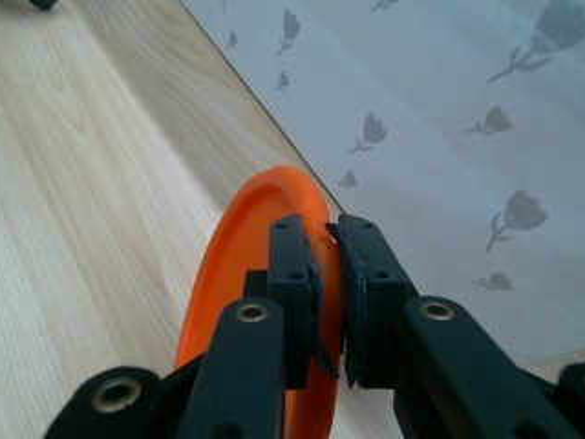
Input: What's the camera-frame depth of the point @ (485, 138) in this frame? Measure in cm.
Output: About 18.5 centimetres.
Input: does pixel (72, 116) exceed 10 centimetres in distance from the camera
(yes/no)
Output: Yes.
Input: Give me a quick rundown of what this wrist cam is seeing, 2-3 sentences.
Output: A black two-fingered gripper is closed around the rim of an orange, rounded dish-like object. Behind it is a light wood-grain surface, with a pale area patterned with grey tulip-like flowers on the right. A small part of something black shows at the top left edge.
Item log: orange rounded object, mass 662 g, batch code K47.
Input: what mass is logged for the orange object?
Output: 662 g
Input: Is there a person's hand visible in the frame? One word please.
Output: No
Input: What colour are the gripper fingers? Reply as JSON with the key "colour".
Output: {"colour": "black"}
